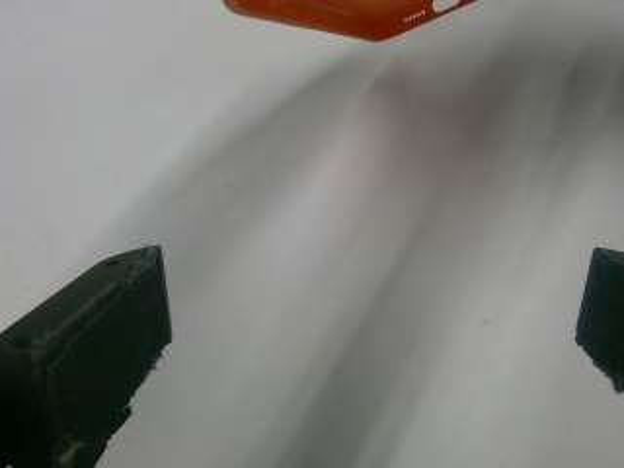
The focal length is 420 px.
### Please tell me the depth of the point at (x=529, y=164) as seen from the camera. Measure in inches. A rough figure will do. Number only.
8

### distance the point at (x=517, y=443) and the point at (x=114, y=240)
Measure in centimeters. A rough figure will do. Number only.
18

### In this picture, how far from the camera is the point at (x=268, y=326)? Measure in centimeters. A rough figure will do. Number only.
17

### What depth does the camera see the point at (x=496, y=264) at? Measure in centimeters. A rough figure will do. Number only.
18

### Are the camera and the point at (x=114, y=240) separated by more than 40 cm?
No

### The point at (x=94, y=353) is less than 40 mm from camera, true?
No

